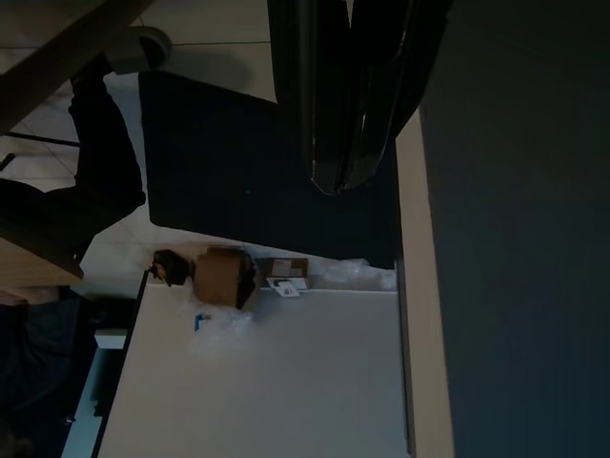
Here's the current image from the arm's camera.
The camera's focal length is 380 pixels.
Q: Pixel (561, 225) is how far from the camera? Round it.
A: about 33 cm
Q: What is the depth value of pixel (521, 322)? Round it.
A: about 30 cm
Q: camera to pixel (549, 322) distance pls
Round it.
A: about 29 cm
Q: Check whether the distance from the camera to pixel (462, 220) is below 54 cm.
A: yes
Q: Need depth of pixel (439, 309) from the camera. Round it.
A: about 31 cm
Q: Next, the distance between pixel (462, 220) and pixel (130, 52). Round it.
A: about 91 cm
